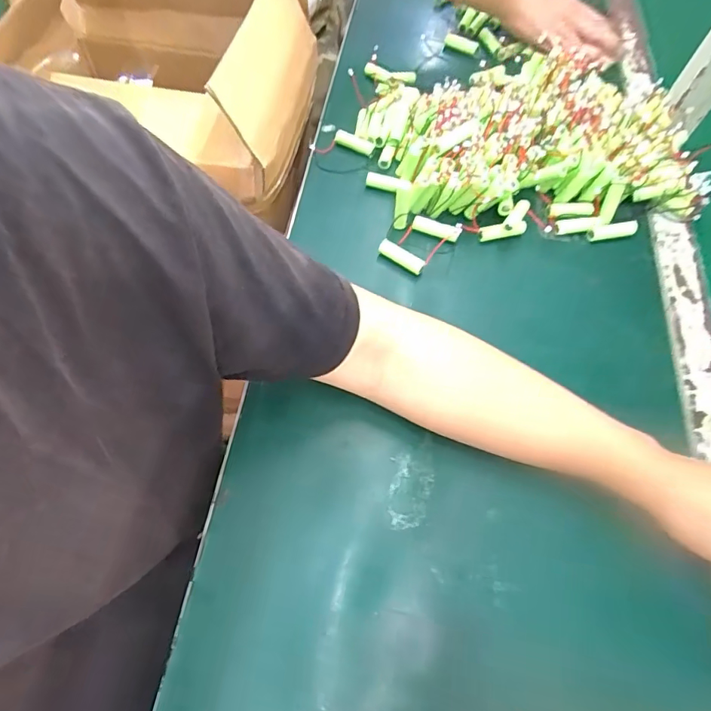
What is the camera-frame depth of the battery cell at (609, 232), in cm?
52.0
